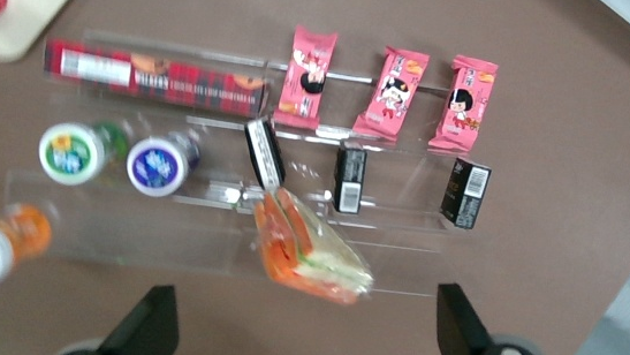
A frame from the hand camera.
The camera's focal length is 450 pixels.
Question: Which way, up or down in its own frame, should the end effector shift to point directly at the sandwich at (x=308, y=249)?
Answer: It's down.

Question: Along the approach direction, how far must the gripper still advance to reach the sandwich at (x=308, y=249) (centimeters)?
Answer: Close to 21.8 centimeters.

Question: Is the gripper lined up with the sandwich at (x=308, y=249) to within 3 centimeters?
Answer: No.

